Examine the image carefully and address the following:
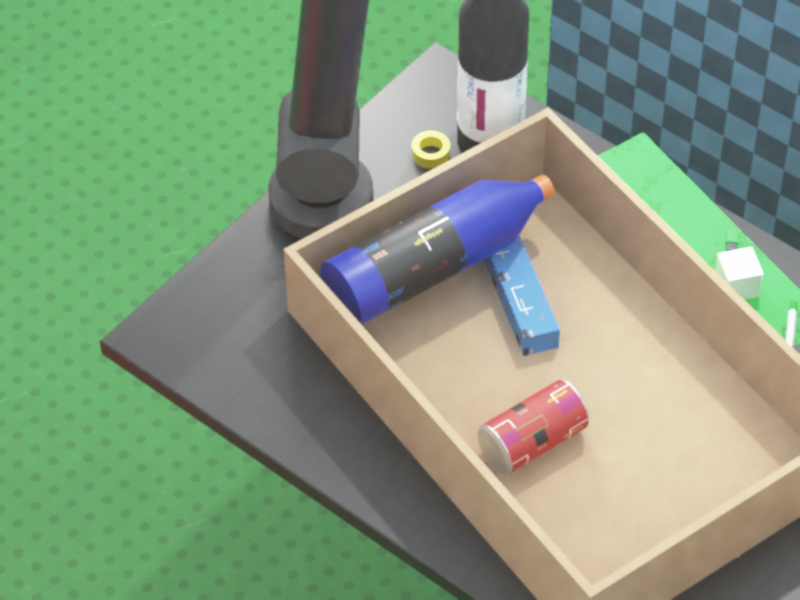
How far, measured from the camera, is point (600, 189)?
3.052 meters

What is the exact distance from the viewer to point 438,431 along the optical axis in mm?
2796

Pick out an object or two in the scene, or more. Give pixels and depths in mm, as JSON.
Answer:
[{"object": "block", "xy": [740, 272], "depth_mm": 3019}, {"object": "can", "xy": [533, 426], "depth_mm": 2852}]

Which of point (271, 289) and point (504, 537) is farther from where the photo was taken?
point (271, 289)

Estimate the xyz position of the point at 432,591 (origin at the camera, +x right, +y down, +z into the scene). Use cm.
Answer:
(4.8, 43.4, 365.2)

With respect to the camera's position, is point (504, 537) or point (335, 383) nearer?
point (504, 537)

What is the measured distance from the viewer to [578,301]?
304.6 centimetres

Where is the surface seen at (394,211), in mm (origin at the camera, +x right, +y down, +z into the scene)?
(-7, -109, 3020)

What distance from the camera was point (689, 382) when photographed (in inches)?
116.80

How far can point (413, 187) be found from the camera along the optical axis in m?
3.010

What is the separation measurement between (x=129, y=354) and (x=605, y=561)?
64.3 cm

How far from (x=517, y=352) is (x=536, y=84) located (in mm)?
1377

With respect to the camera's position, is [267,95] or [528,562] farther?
[267,95]

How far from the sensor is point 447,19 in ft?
14.434

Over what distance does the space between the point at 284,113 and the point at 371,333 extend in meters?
0.298

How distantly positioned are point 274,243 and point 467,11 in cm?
38.5

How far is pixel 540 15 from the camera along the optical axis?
440.4cm

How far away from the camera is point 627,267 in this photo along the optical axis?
3.079m
